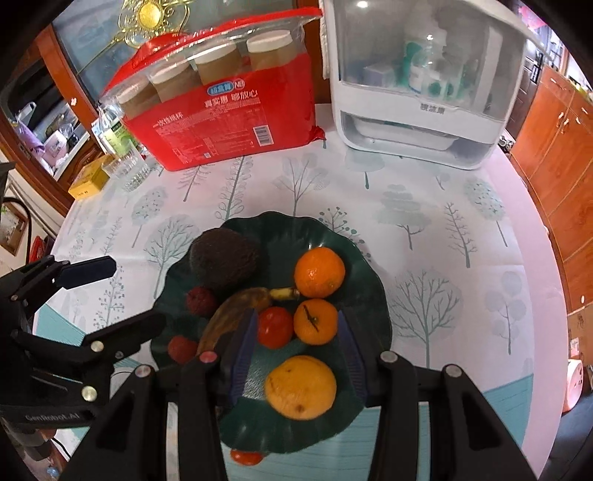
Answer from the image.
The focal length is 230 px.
i need the depth for the spot at (304, 139)
In centimeters, please.

31.9 cm

The spot at (160, 177) to the spot at (112, 253), how far? In centimeters, please.

17.0 cm

The spot at (335, 297) is less than 11 cm from camera, true?

no

What is the depth value of the spot at (160, 177)? In centimeters, please.

35.9 cm

What's the z-distance of the spot at (443, 302) from the camera? In centimeters, please.

19.7 cm

is the spot at (280, 114) further away than 40 cm from cam

no

